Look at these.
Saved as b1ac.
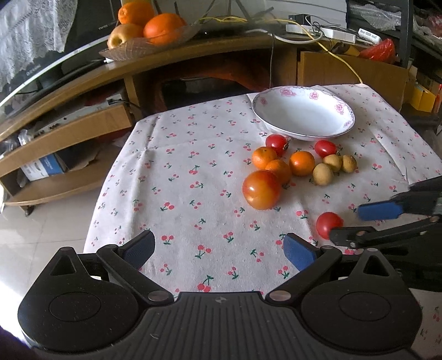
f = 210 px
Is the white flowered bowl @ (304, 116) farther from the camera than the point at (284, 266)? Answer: yes
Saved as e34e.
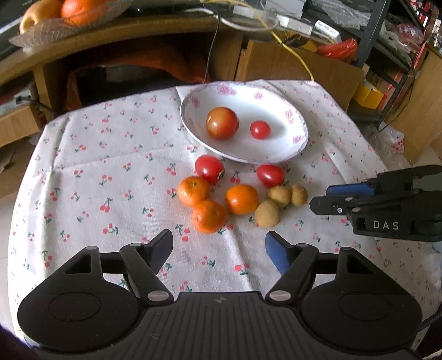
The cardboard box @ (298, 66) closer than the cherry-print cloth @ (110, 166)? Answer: no
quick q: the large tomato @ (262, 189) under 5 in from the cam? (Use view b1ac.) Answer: no
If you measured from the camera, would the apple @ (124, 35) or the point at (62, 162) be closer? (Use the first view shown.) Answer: the apple @ (124, 35)
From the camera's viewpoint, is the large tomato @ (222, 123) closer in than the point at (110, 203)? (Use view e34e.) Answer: no
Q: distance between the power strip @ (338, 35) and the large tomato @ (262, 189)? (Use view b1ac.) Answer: 26 in
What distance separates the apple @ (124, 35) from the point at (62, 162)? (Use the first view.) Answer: 19 in
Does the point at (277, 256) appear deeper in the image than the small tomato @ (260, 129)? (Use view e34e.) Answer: no
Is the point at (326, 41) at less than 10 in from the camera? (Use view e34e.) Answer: no
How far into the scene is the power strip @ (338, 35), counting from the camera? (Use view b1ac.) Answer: 18 in
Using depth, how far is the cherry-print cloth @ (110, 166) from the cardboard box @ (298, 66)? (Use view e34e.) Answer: 18 in
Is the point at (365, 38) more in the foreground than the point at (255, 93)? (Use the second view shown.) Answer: no
